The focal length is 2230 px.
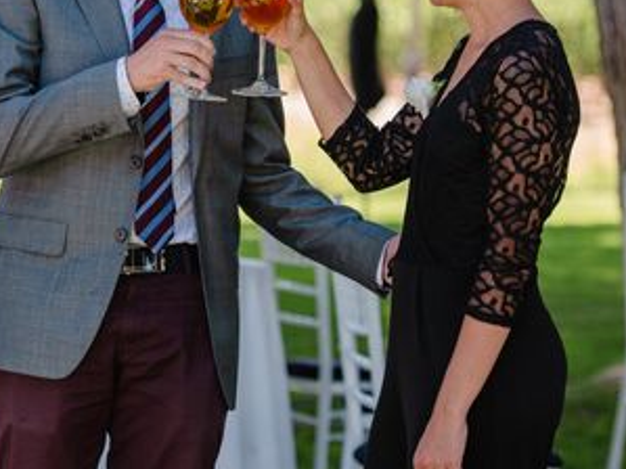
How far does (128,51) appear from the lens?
11.4ft

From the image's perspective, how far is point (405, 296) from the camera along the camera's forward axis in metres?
3.39

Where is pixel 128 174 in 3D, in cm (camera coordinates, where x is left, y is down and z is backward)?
(28, -9, -344)

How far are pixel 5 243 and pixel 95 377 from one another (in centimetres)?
26

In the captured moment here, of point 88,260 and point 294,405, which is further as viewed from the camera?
point 294,405

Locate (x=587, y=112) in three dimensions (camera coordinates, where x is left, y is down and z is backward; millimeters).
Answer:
(-2672, -1196, -21844)

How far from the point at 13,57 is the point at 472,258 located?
0.76 meters

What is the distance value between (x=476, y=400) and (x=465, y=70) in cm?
49

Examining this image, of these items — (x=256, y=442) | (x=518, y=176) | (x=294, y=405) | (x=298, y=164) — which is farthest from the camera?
(x=298, y=164)

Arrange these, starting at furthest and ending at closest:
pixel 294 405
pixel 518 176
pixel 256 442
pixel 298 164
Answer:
1. pixel 298 164
2. pixel 294 405
3. pixel 256 442
4. pixel 518 176

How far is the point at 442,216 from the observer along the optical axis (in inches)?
130

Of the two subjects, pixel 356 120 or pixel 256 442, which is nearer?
pixel 356 120

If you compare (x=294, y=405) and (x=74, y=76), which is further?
(x=294, y=405)

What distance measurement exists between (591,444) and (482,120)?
5.09 m

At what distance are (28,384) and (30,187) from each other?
0.31 metres

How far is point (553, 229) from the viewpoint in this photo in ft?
50.3

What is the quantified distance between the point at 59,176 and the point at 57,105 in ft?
0.58

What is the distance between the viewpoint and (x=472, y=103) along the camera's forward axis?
128 inches

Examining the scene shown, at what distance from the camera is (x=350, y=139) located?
11.8 ft

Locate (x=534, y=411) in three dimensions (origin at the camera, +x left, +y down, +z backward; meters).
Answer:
(-0.33, 0.26, -3.31)

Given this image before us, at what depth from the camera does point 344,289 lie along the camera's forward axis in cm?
553

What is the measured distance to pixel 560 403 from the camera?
3.34 m

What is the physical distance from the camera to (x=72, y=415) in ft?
11.4
